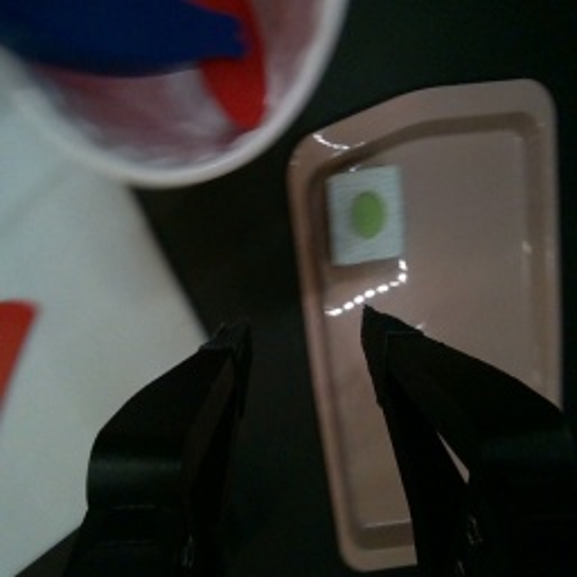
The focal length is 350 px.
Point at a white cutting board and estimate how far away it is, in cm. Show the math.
Position in the image: (113, 316)
Edges: (30, 335), (203, 335)
Size in the image = 203 - 30 = 173 px
Real size ~ 12.5 cm
Depth = focal length * real size / size in the image = 350 * 12.5 / 173 = 25.3 cm
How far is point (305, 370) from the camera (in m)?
0.242
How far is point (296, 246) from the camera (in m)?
0.233
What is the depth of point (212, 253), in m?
0.236
